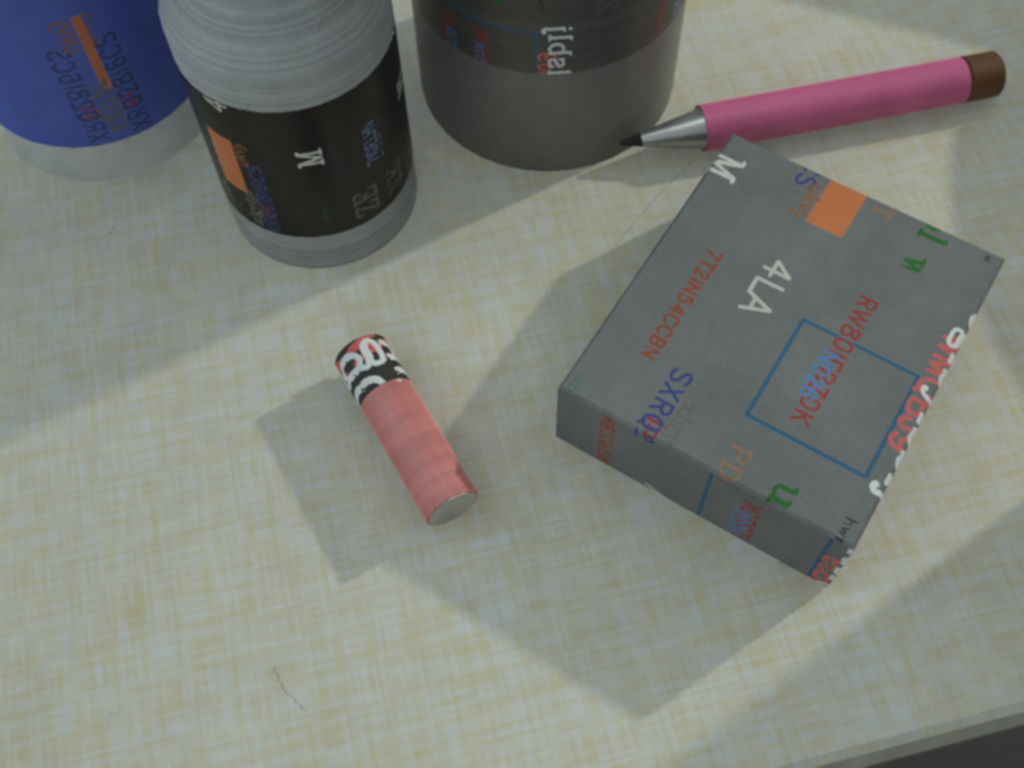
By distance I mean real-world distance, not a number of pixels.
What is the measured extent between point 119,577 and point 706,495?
141mm

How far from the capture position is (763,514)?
268 mm

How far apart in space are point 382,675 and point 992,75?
0.776ft

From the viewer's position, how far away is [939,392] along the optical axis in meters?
0.304

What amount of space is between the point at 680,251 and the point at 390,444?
3.36 inches

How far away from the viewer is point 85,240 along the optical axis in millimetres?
329

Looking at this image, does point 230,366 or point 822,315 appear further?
point 230,366

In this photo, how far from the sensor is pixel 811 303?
0.285 meters

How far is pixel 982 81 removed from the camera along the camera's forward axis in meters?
0.338

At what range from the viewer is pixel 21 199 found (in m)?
0.336

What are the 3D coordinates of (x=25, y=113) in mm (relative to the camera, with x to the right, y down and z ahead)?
(-129, -72, 315)

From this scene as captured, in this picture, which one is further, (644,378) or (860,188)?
(860,188)

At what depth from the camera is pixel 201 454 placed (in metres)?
0.299

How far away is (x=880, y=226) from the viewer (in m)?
0.295

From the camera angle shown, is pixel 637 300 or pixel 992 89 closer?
pixel 637 300

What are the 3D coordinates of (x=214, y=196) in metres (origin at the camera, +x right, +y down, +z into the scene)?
(-0.084, -0.053, 0.336)

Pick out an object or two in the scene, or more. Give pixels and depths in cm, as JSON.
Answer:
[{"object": "marker", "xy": [831, 103], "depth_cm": 33.3}]
